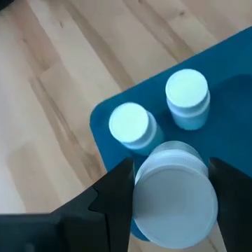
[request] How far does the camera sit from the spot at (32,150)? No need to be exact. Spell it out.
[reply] thirty centimetres
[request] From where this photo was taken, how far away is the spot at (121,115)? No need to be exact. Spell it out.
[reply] twenty centimetres
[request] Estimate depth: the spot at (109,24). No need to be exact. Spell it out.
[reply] thirty-two centimetres
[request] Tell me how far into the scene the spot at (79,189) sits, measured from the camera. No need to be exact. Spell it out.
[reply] twenty-seven centimetres
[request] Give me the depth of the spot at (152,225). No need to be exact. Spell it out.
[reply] nine centimetres
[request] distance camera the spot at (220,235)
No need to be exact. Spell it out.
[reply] twenty-one centimetres
